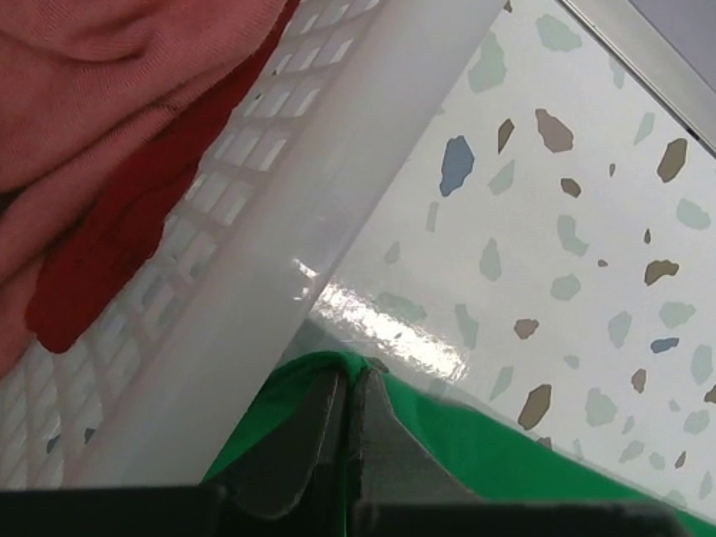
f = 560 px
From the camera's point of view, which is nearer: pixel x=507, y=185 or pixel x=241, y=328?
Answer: Pixel x=241, y=328.
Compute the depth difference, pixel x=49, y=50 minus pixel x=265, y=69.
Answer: About -0.8 inches.
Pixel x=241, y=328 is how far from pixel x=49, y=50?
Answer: About 2.5 inches.
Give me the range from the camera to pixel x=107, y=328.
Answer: About 4.4 inches.
